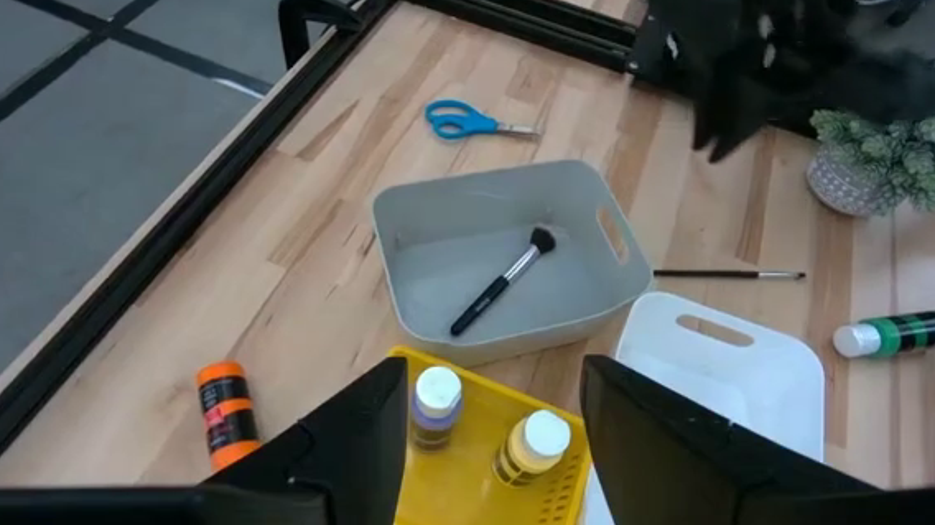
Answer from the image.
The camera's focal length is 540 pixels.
When swapping the orange bottle near 232,440 and the purple-capped bottle near 438,385, which object travels toward the right of the frame: the purple-capped bottle near 438,385 or the orange bottle near 232,440?
the orange bottle
With respect to the orange bottle near 232,440, does a rightward slide of the gripper in the camera image move it away from it or toward it?
away from it
